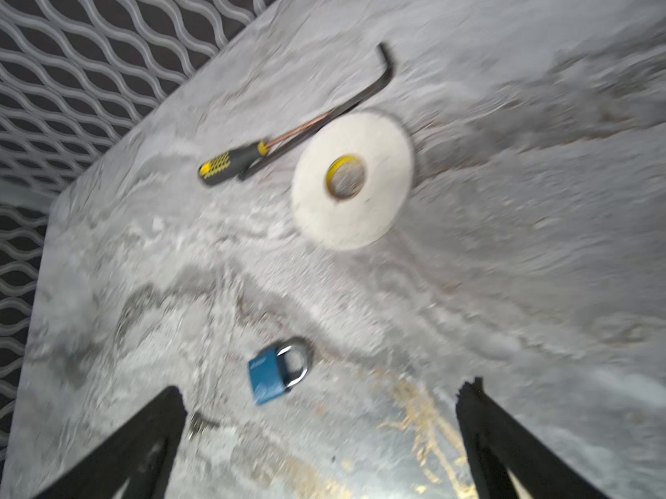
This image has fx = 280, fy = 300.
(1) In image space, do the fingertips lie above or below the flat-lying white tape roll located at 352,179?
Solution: below
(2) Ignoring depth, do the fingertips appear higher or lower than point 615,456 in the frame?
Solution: higher
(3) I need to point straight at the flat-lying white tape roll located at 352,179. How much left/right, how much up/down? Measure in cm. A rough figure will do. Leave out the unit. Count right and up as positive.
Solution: 3, 2
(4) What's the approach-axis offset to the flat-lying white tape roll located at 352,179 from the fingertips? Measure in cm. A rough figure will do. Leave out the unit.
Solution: 19
